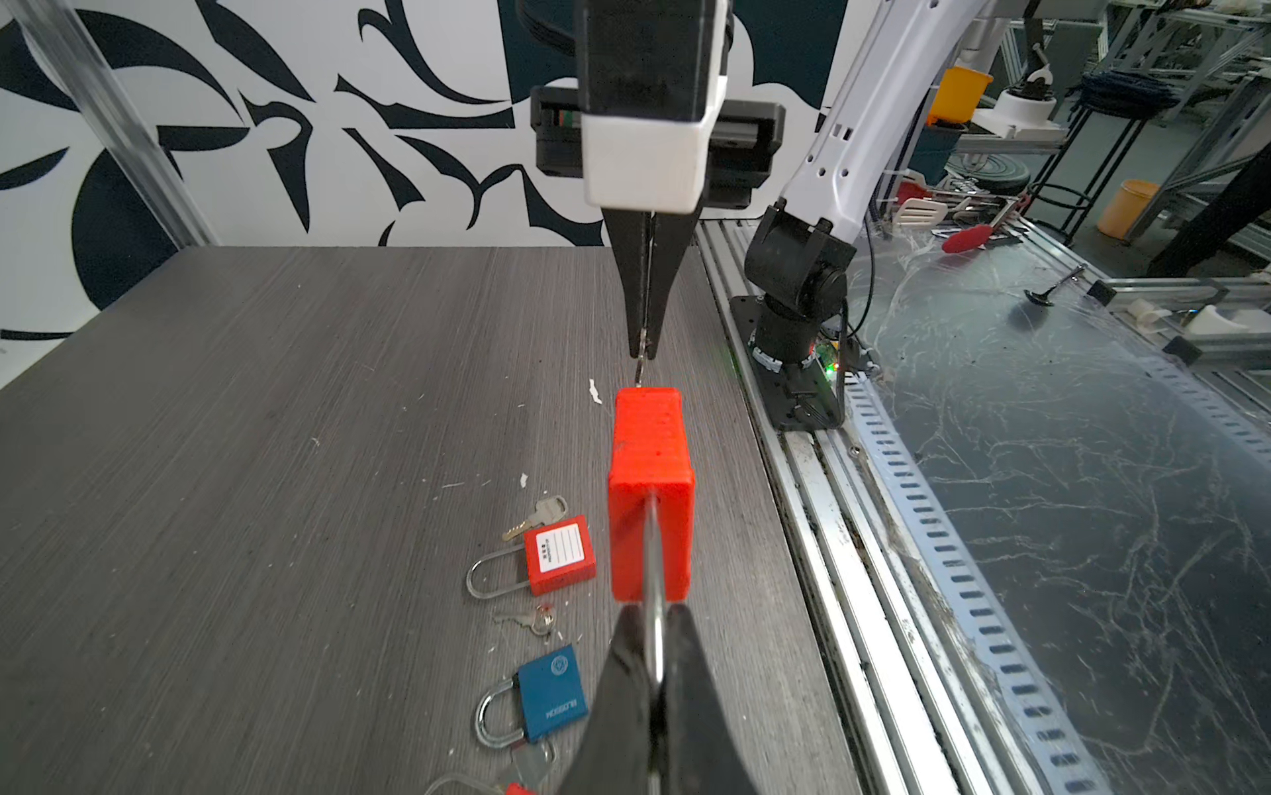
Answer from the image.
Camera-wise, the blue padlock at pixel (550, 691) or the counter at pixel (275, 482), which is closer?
blue padlock
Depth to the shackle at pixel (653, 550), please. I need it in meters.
0.093
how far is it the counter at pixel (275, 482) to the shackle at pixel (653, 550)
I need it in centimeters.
41.3
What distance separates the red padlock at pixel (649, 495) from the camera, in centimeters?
10.1
